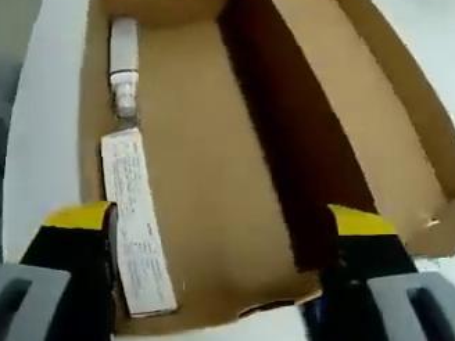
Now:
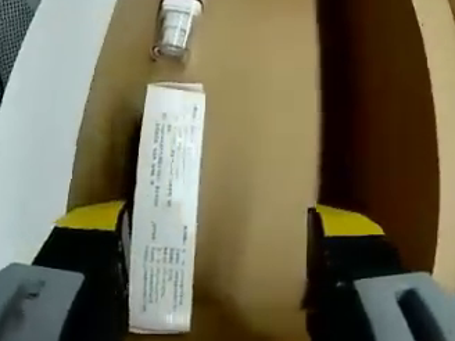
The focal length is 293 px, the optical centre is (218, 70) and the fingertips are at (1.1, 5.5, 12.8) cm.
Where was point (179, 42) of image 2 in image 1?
[130, 104]
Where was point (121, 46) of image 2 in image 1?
[92, 118]
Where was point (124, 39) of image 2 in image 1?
[93, 113]
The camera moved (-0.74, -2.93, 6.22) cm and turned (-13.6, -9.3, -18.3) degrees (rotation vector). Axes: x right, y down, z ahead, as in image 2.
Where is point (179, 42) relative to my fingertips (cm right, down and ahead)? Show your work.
Match in image 1: (130, 104)
Lens distortion: small
Corrected for the turn = (130, 104) rotated by (13.6, 9.3, 18.3) degrees = (184, 14)
Parallax in y = 14 - 42 = -28 px
Pixels from centre = 14 - 70 = -56 px
Depth = (focal length * move down - pixels from centre * move ahead) / parallax = (293 * (-2.93) - (-56) * 6.22) / (-28) = (-858.49 - (-348.32)) / (-28) = -510.17 / (-28) = 18.2 cm
Right of the camera = (x - centre x) * depth / focal length = (179 - 218) * 18.2 / 293 = -2.4 cm
Down from the camera = (y - centre y) * depth / focal length = (42 - 70) * 18.2 / 293 = -1.7 cm
Offset = (right, down, depth) - fingertips = (-2.4, -1.7, 18.2) - (1.1, 5.5, 12.8) = (-3.5, -7.2, 5.4) cm
Would closing now pinch that exact spot? no
